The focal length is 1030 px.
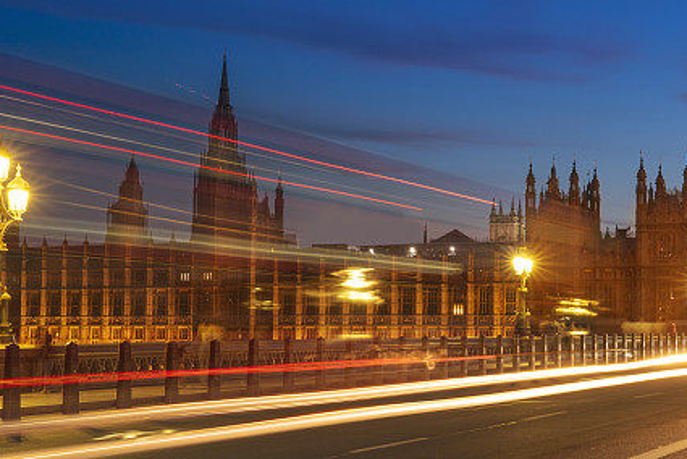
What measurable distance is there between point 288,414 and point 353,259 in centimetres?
5895

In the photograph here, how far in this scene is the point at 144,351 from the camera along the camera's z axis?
33179 millimetres

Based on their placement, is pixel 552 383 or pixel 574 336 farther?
pixel 574 336

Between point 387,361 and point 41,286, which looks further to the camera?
point 41,286

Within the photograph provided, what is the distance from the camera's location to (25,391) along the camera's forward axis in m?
24.3

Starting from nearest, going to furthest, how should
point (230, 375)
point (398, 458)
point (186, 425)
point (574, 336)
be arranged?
point (398, 458), point (186, 425), point (230, 375), point (574, 336)

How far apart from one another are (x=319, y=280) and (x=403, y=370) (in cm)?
4340

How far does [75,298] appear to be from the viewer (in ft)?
257

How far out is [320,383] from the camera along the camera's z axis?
87.2ft

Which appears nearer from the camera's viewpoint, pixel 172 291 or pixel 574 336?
pixel 574 336

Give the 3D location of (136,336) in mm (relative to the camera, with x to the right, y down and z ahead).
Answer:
(-15043, 7892, 76063)

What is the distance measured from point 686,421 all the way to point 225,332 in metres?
50.6

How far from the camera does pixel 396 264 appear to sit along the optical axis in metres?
73.7

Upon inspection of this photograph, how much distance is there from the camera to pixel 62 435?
16.3 metres

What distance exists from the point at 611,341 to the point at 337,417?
119 ft

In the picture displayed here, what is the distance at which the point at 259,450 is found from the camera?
46.9ft

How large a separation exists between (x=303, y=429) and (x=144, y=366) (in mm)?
13326

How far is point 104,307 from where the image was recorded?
74.8 m

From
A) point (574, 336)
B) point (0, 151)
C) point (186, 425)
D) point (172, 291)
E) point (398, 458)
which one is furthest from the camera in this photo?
point (172, 291)

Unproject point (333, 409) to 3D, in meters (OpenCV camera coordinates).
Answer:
(-0.20, 3.76, 21.35)

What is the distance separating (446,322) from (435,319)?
4.22ft

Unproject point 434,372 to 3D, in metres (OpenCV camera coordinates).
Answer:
(2.84, 4.49, 31.92)

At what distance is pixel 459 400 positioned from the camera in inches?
923
